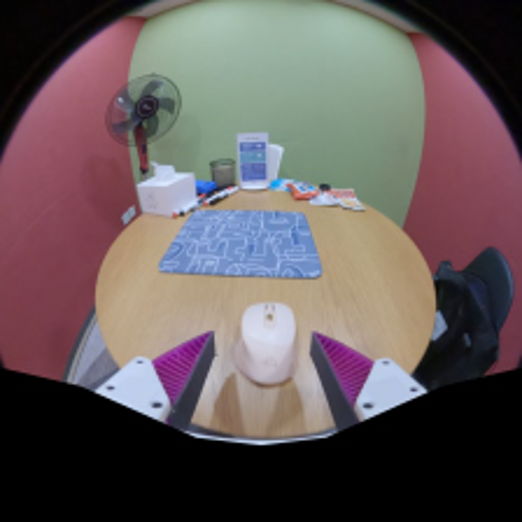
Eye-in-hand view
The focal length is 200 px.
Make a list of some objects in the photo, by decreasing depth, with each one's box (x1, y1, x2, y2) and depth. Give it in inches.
- snack packet: [268, 179, 296, 191], 28.0 in
- snack packet: [289, 182, 319, 200], 24.3 in
- snack packet: [310, 191, 340, 205], 24.2 in
- snack packet: [338, 198, 366, 210], 23.7 in
- white tissue box: [137, 172, 196, 217], 19.6 in
- blue patterned mouse pad: [158, 210, 322, 280], 16.2 in
- white computer mouse: [235, 303, 298, 385], 7.7 in

